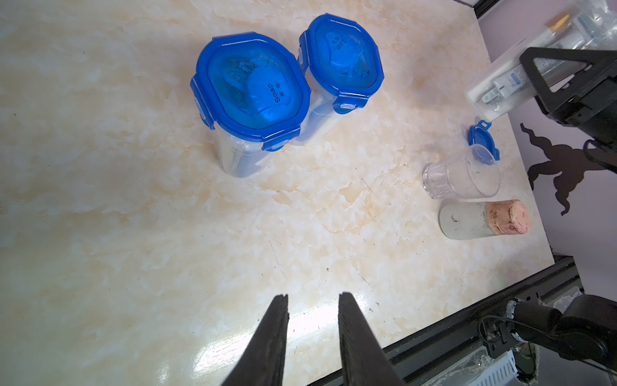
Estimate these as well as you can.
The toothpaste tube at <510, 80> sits thirty-nine centimetres from the gripper's fingertips.
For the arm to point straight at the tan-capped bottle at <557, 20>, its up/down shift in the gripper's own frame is fourteen centimetres up.
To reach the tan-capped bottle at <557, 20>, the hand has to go right.
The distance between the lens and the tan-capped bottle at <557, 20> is twenty-seven centimetres.
